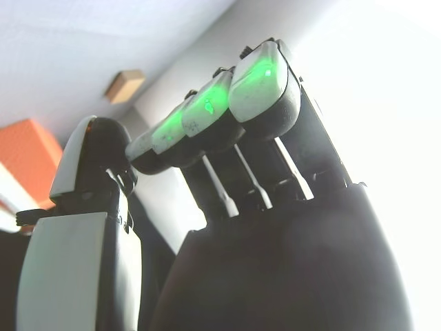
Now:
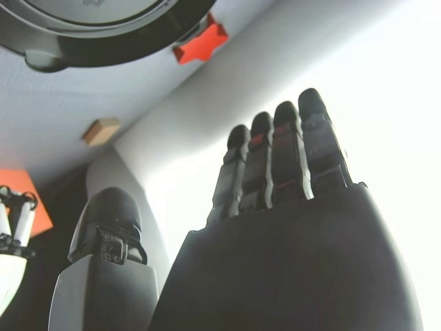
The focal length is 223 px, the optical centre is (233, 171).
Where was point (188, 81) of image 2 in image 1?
[216, 24]
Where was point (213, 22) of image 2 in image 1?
out of view
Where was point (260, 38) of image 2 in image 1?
out of view
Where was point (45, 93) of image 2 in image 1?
[67, 32]
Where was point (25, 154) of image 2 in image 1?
[48, 112]
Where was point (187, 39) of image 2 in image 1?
out of view
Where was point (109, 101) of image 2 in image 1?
[133, 47]
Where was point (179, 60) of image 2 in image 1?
out of view
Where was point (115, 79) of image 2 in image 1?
[141, 17]
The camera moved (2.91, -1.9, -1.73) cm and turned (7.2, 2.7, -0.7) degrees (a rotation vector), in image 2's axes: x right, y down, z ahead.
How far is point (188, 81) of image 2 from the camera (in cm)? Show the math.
Match in image 1: (216, 24)
Lens distortion: small
Corrected for the turn = (216, 24) rotated by (-7.2, -2.7, 0.7) degrees = (208, 61)
Disparity in x = 208 - 188 = 20 px
Pixels from centre = 208 - 233 = -25 px
Depth = (focal length × move right - pixels from centre × move ahead) / disparity = (223 × 2.91 - (-25) × (-1.73)) / 20 = (648.93 - 43.25) / 20 = 605.68 / 20 = 30.3 cm
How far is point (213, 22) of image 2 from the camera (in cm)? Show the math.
Match in image 1: out of view, so can't triangulate
Depth ≈ 19.3 cm
